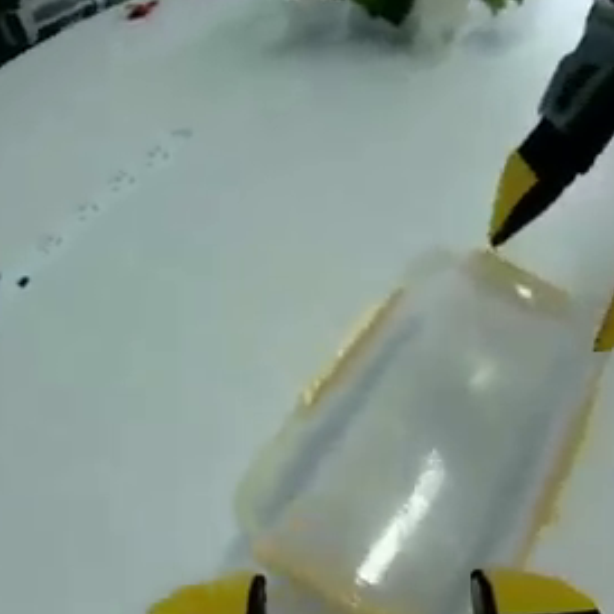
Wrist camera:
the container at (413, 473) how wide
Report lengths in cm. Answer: 15.2 cm.
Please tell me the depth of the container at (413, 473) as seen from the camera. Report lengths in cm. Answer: 25.0 cm.
